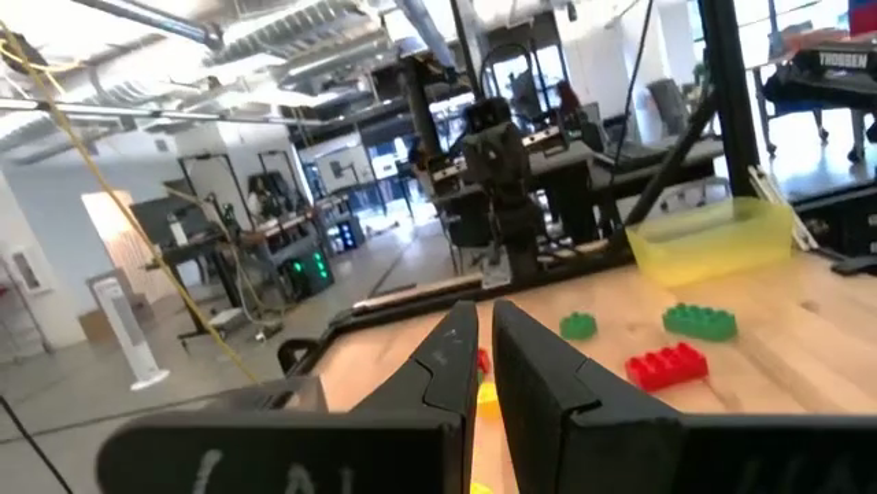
In which direction and by how much should the end effector translate sideways to align with the green block at (702,323) in metres? Format: JSON Use signs: + is right. -> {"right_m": 0.258}
How far in the gripper's pointing direction does the green block at (702,323) lie beyond the fingertips in metres? Format: JSON -> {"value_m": 0.308}
